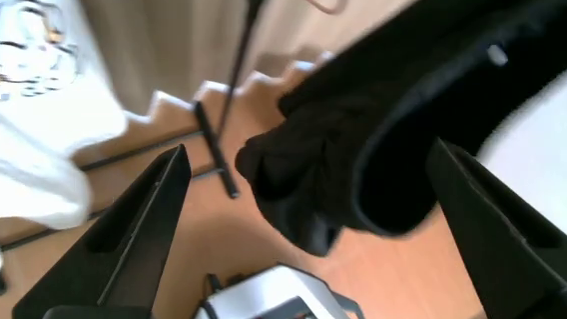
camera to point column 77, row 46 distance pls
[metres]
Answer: Roughly 0.561 m.
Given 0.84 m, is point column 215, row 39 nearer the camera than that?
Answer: Nope.
